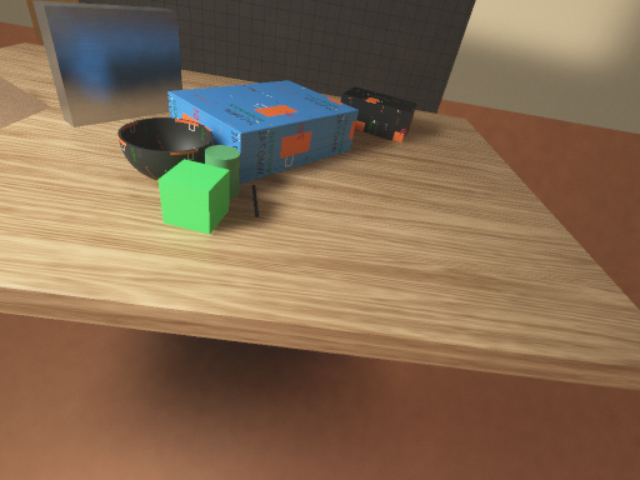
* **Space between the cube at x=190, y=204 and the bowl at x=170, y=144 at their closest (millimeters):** 7
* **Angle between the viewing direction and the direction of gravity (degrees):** 54
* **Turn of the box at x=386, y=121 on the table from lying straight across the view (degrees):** 22
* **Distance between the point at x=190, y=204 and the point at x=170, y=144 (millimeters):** 132
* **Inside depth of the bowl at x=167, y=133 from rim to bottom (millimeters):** 43
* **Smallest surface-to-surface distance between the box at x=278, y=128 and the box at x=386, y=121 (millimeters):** 61
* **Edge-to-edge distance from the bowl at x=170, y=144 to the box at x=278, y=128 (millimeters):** 5
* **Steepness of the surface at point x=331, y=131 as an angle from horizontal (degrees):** 90
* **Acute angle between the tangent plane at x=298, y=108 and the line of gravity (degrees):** 90
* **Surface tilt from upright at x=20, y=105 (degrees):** 64
